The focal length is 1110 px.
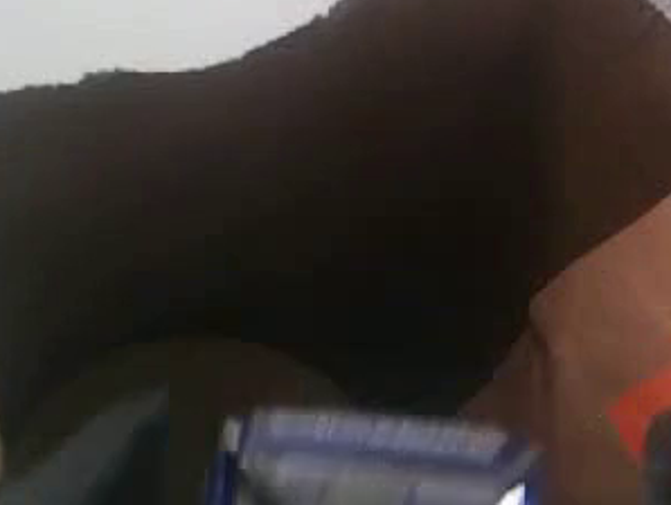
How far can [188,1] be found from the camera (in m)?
0.575

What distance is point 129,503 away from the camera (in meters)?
0.101

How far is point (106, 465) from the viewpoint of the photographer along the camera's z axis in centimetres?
9.9

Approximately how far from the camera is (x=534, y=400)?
0.788 feet

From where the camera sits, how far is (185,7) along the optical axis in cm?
57.3

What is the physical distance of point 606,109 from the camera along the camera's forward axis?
23.7cm

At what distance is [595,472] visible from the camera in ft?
0.742

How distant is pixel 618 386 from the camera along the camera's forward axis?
221mm

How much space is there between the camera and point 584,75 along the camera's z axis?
0.238 meters
